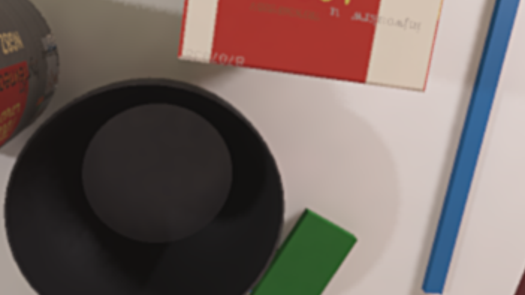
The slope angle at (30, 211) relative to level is 79 degrees.
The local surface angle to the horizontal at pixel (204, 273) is 69 degrees.
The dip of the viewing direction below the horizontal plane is 73 degrees.
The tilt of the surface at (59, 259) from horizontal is 76 degrees.
